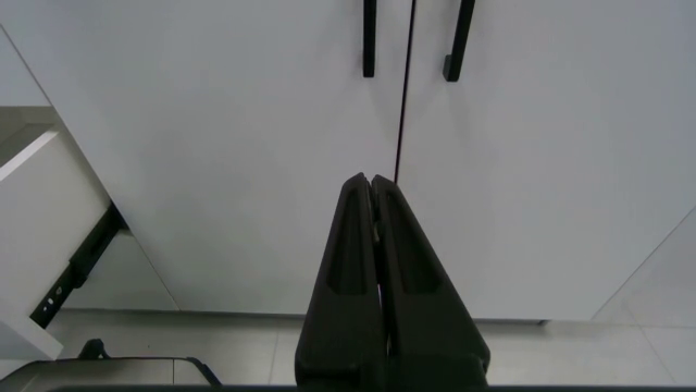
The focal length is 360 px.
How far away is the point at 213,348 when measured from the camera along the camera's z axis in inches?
27.21

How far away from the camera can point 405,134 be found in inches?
14.61

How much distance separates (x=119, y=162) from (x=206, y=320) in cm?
42.4

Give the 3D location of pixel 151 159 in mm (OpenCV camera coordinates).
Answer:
(-229, -47, 415)

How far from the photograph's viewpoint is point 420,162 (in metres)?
0.394

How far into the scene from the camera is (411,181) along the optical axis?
16.25 inches

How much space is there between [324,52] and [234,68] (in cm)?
8.7

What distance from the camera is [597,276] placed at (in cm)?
53.0

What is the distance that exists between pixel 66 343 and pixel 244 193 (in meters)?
0.589

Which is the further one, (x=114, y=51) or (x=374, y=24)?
(x=114, y=51)

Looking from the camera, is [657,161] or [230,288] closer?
[657,161]

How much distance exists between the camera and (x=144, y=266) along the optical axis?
1.845ft

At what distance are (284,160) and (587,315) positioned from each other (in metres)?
0.574

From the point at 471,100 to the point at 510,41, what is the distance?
0.059m

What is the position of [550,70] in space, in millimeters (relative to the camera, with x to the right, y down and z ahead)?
(183, -117, 321)

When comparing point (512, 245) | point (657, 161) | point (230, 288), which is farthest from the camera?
point (230, 288)

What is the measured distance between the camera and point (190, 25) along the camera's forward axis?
12.21 inches

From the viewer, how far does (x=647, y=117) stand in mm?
350

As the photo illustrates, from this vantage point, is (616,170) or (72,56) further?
(616,170)

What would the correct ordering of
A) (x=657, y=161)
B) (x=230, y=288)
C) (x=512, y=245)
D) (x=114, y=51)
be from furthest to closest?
(x=230, y=288)
(x=512, y=245)
(x=657, y=161)
(x=114, y=51)

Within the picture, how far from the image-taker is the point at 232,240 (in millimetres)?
504

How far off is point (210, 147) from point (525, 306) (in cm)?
53.9

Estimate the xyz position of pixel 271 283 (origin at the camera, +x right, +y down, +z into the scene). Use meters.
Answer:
(-0.122, 0.134, 0.568)
